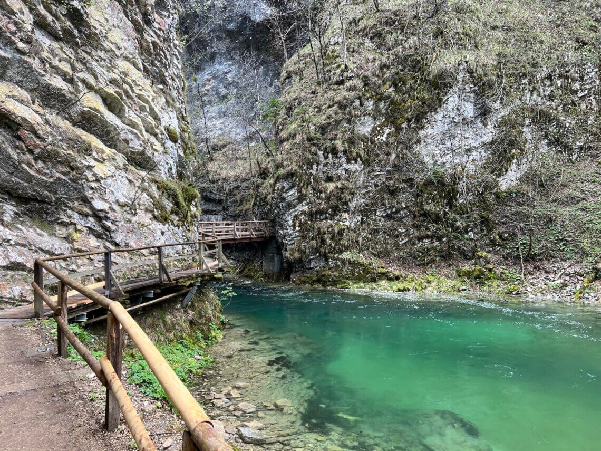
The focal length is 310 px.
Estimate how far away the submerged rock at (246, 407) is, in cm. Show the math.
Edge pixels: (237, 404), (255, 410)
Actual size ≈ 35.3 cm
Size in pixels = √((255 - 237)² + (410 - 404)²) = 19 px
Distance from the camera = focal length × actual size / size in pixels = 310 × 35.3 / 19 = 575.9 cm
